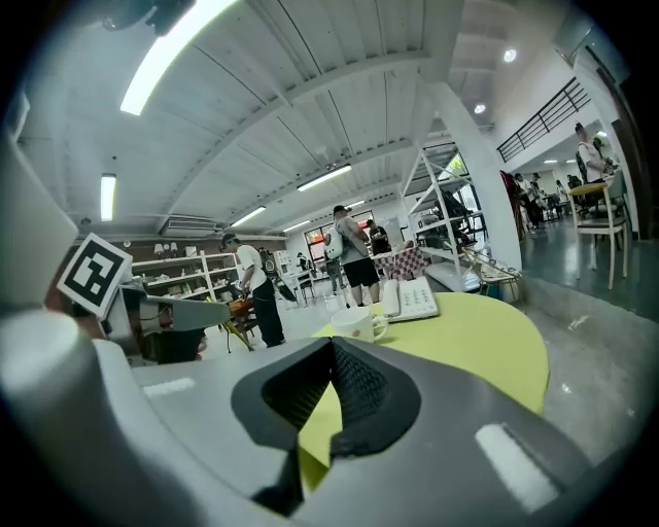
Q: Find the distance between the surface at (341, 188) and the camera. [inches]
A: 162.9 in
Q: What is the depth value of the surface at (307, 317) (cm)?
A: 264.6 cm
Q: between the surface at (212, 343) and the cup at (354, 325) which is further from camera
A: the surface at (212, 343)
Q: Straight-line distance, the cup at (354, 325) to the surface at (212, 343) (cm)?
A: 322.3 cm
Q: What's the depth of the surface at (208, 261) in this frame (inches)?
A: 141.9 in
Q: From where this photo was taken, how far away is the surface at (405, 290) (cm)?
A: 50.1 cm
